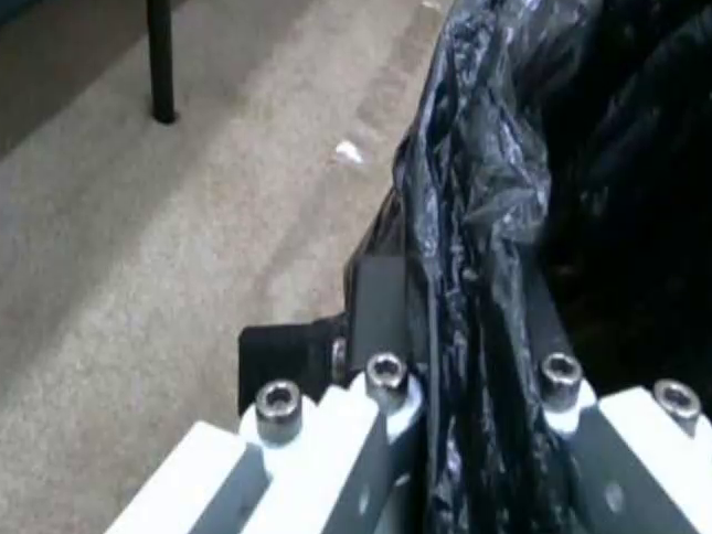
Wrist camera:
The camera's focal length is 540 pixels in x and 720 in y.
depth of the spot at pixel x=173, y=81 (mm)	695
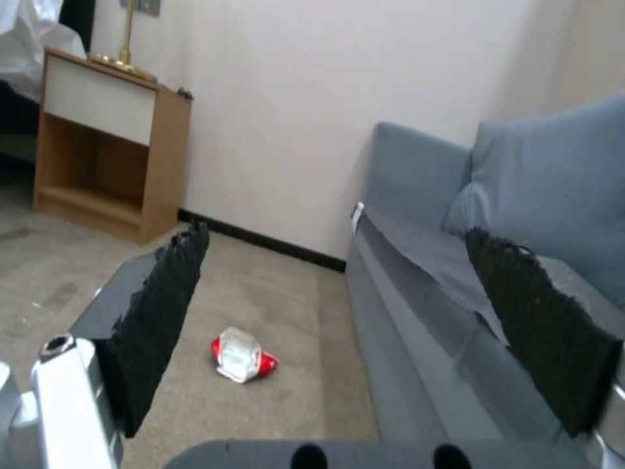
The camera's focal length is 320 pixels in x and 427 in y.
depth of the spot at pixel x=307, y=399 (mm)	730
